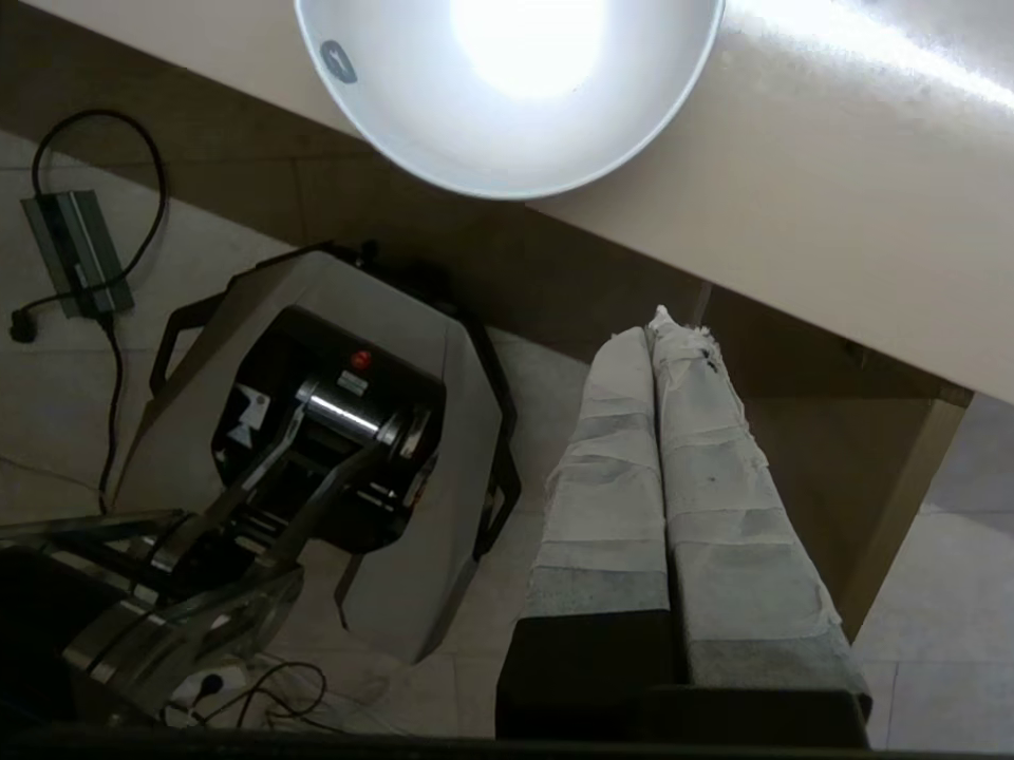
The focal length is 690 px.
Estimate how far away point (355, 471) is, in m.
1.036
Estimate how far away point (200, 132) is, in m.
1.208
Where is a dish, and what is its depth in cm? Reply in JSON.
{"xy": [509, 95], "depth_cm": 23.6}
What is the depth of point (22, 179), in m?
1.248
